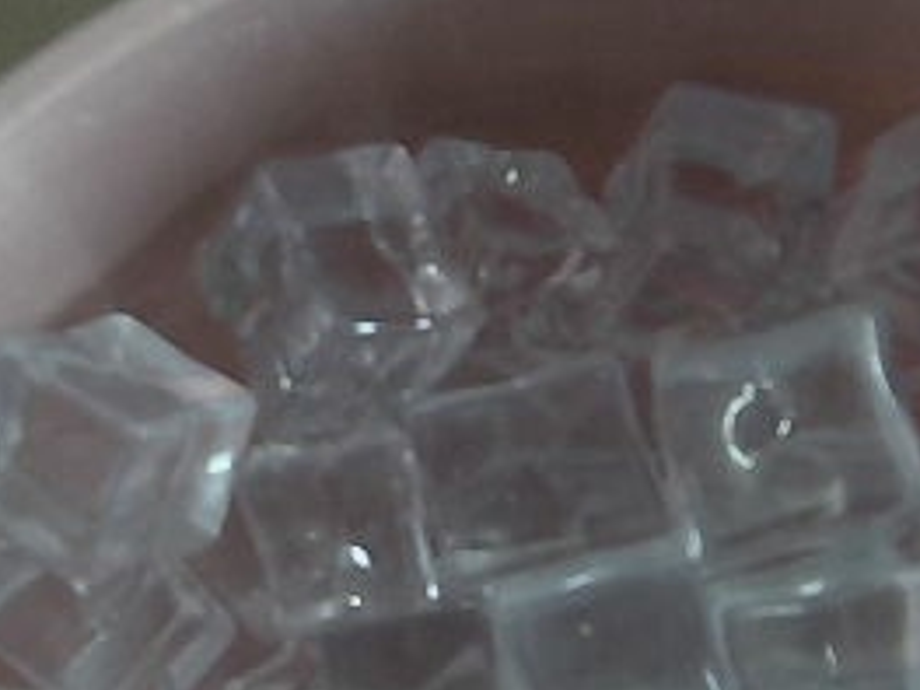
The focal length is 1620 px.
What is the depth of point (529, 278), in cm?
17.5
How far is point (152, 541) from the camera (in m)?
0.17
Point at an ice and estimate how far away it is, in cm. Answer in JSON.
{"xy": [785, 436], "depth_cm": 17.0}
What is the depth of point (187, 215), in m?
0.17
